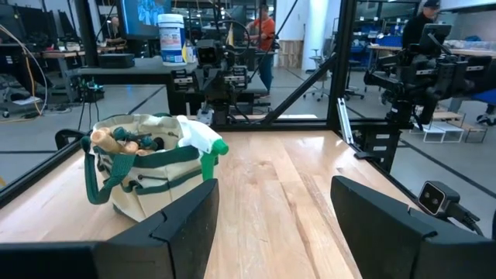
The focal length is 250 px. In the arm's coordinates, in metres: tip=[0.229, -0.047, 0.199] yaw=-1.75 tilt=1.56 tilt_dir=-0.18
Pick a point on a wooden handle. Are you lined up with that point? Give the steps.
Wooden handle: pixel (102, 139)
Where the gripper would land, going straight down: below the image
Error right in the image ≈ -0.186 m
Error up in the image ≈ 0.182 m
Image right, in the arm's axes = (cos(yaw), sin(yaw)) = (cos(-1.75), sin(-1.75)) = (-0.178, -0.984)
Image up, in the arm's axes = (-sin(yaw), cos(yaw)) = (0.984, -0.178)
Move = error right · image right + error up · image up = -0.186 · (-0.178, -0.984) + 0.182 · (0.984, -0.178) = (0.212, 0.151) m
New position = tip + move = (0.229, -0.047) + (0.212, 0.151) = (0.441, 0.104) m
Length of the move = √(0.212² + 0.151²) = 0.260 m
Lined up (within 0.02 m)? 0.260 ≥ 0.02, so no
